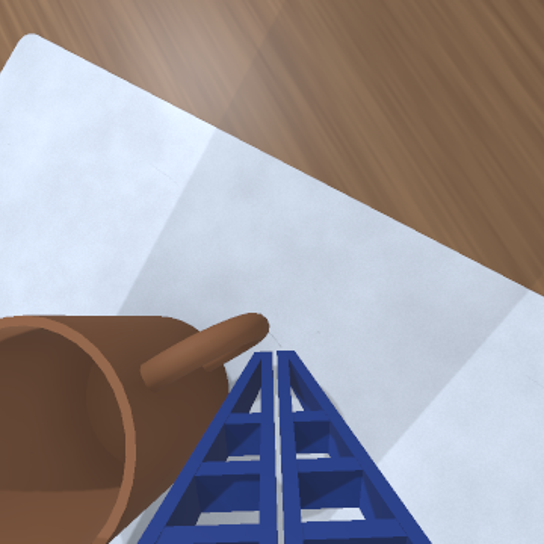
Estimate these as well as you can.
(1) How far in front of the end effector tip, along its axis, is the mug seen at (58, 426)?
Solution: It's 2.5 in.
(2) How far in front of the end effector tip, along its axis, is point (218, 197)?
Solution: It's 5.2 in.
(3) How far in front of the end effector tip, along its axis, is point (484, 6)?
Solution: It's 6.2 in.
